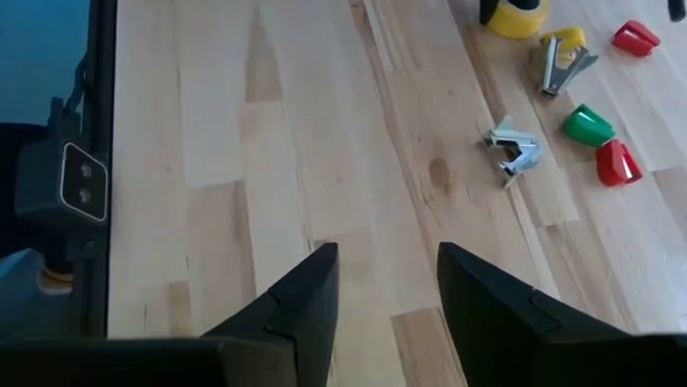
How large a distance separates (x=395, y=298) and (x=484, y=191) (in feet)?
0.384

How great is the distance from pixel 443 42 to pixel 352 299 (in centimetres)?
26.0

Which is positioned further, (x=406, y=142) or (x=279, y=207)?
(x=406, y=142)

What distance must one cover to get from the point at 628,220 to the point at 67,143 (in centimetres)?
42.4

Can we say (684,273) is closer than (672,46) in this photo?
Yes

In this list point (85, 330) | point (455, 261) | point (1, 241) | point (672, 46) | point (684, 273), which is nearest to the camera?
point (455, 261)

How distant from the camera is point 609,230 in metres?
0.298

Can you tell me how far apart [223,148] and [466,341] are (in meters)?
0.255

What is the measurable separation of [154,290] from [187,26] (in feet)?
0.767

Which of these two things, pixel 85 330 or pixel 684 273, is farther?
pixel 684 273

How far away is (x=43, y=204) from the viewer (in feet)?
0.711

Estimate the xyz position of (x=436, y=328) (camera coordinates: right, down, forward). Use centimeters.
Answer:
(6.6, 9.6, 26.0)

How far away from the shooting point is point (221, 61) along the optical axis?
329mm

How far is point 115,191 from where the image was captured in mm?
279

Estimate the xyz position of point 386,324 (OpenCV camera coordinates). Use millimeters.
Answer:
(30, 92, 259)

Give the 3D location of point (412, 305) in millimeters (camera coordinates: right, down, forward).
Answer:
(50, 81, 264)

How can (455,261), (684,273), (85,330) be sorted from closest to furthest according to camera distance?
(455,261), (85,330), (684,273)

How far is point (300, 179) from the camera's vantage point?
0.962ft

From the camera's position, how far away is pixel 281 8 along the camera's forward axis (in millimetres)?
357

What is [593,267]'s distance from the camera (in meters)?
0.286

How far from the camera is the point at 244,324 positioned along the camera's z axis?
62 millimetres

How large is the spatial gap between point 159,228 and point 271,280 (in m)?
0.089

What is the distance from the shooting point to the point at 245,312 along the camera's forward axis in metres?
0.067
